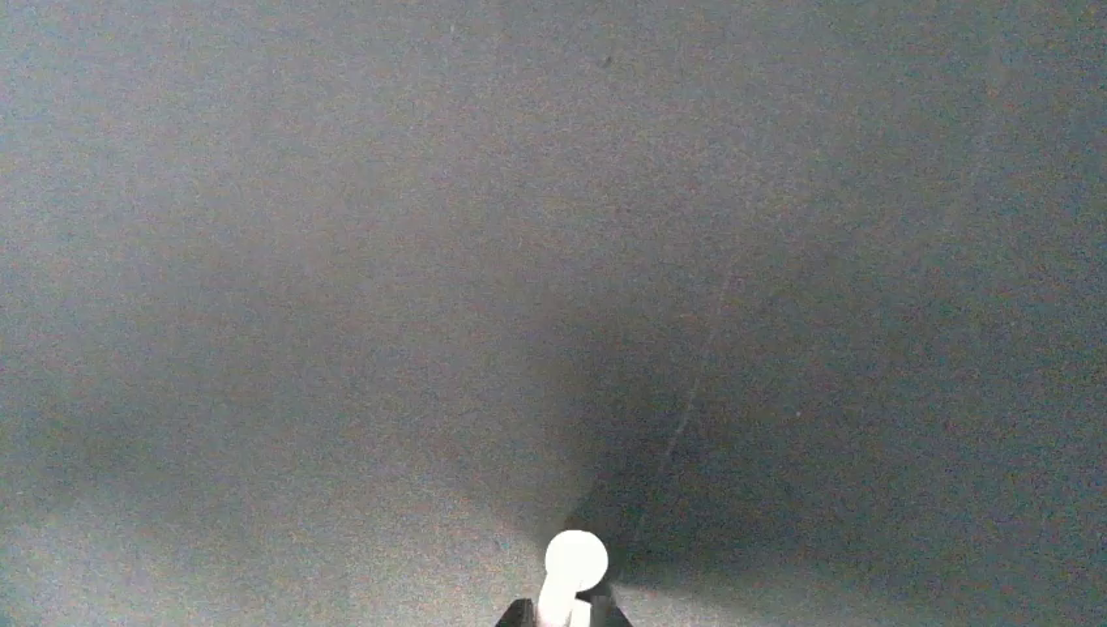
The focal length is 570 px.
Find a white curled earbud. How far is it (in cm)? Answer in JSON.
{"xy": [575, 551], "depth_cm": 11.9}
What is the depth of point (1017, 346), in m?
0.101
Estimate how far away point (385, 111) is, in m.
0.141
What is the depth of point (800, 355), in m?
0.111
